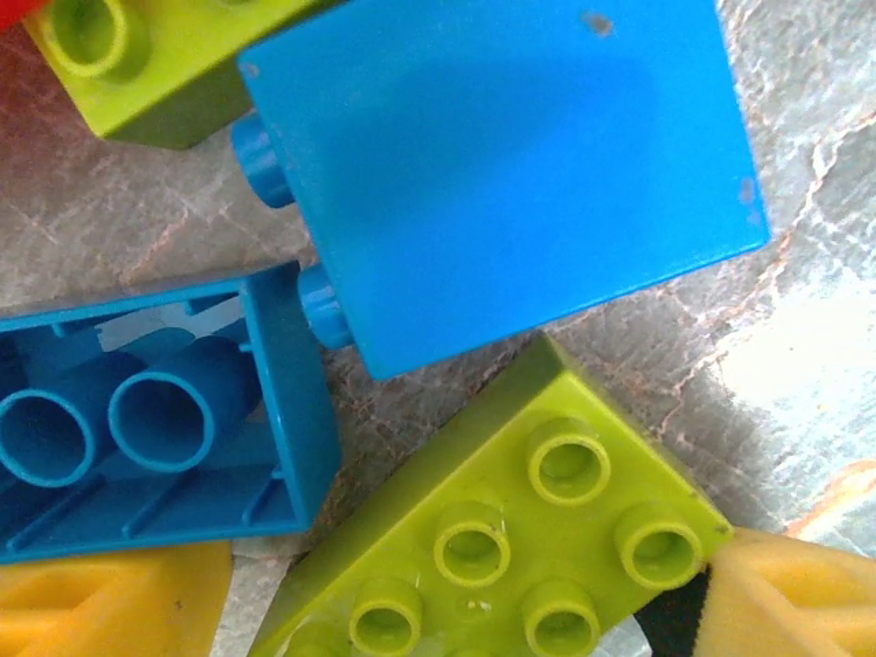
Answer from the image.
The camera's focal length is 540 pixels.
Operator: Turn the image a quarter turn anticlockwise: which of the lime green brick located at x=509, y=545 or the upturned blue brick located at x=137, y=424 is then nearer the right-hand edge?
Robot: the lime green brick
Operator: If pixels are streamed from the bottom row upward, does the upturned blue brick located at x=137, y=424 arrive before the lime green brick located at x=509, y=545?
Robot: no
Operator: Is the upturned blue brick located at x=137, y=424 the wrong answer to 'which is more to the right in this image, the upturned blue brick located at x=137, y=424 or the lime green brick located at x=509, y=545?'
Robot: yes
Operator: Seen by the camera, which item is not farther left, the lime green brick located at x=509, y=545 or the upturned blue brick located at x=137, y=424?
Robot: the lime green brick
